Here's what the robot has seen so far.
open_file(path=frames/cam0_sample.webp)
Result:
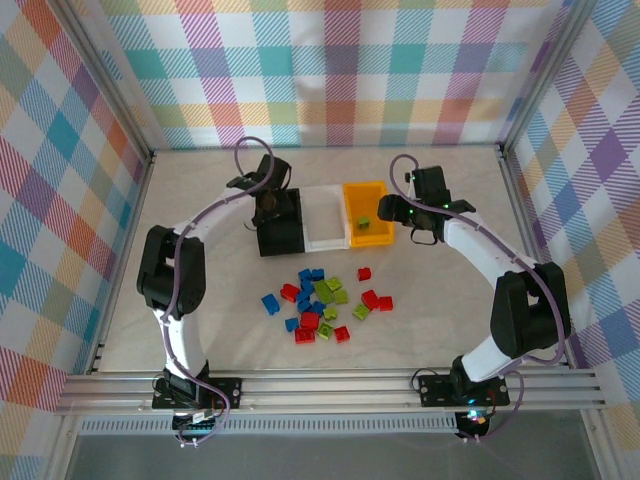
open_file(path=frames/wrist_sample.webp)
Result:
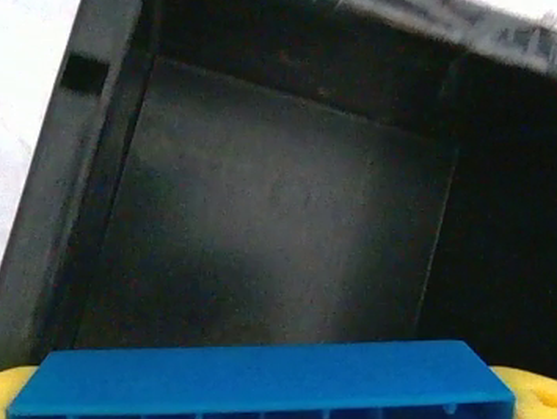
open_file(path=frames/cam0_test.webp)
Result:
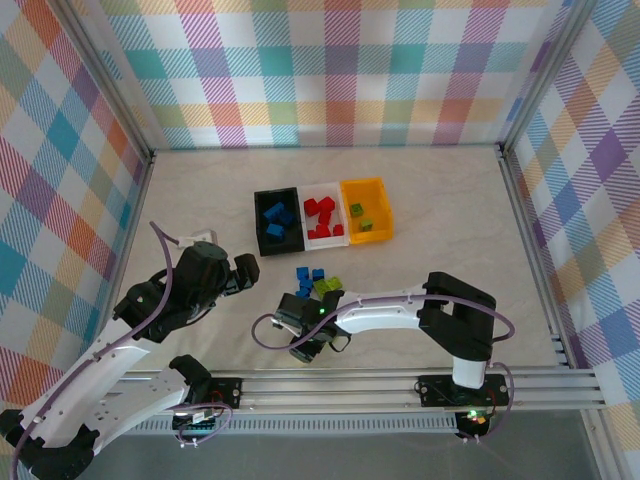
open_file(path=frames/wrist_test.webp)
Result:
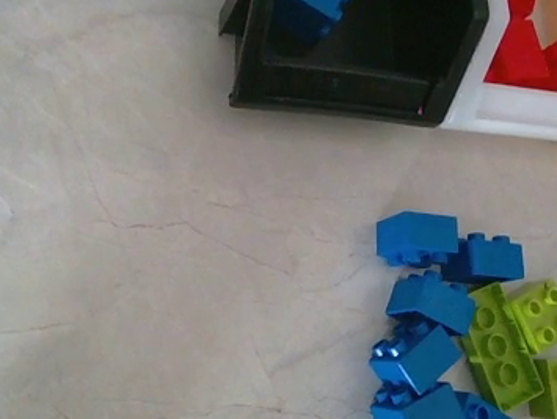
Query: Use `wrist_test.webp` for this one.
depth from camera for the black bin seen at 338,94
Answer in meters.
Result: 0.316
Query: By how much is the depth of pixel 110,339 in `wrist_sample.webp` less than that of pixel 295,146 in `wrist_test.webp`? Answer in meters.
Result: 0.167
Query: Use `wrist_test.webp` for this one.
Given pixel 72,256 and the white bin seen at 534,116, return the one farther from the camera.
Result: white bin seen at 534,116
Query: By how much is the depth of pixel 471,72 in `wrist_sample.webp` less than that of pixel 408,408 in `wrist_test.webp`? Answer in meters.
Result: 0.170
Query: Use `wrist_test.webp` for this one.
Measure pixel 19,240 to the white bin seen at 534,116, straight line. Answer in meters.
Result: 0.283
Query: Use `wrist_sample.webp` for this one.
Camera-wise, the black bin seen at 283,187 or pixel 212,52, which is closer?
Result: pixel 212,52
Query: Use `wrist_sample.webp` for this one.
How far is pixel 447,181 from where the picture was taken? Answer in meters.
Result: 0.193
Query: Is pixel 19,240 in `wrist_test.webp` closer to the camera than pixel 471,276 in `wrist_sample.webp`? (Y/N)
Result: N
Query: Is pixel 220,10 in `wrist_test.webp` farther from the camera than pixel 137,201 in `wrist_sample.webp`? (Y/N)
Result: Y
